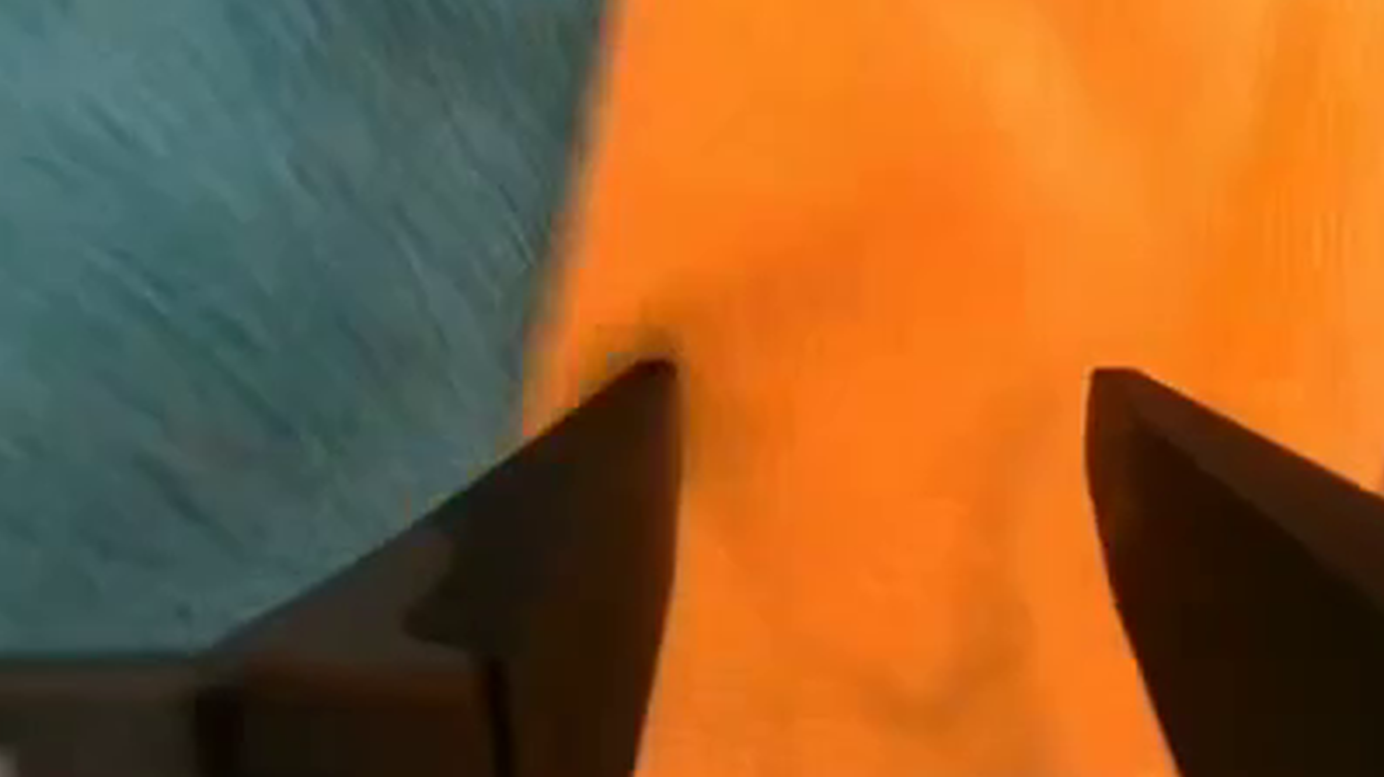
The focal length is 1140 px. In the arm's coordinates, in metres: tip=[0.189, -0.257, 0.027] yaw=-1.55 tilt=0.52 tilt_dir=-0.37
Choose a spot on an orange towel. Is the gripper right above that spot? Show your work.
Orange towel: at (887, 642)
Going straight down, the gripper lands at: (905, 417)
Error right in the image: about -0.004 m
Error up in the image: about -0.019 m
Image right, in the arm's axes = (cos(yaw), sin(yaw)) = (cos(-1.55), sin(-1.55)) = (0.021, -1.000)
Image up, in the arm's axes = (-sin(yaw), cos(yaw)) = (1.000, 0.021)
Move = error right * image right + error up * image up = -0.004 * (0.021, -1.000) + (-0.019) * (1.000, 0.021) = (-0.019, 0.004) m
Target = tip + move = (0.189, -0.257) + (-0.019, 0.004) = (0.170, -0.253) m
Distance to move = sqrt((-0.019)^2 + 0.004^2) = 0.019 m
Lined up (within 0.02 m)? 0.019 < 0.02, so yes
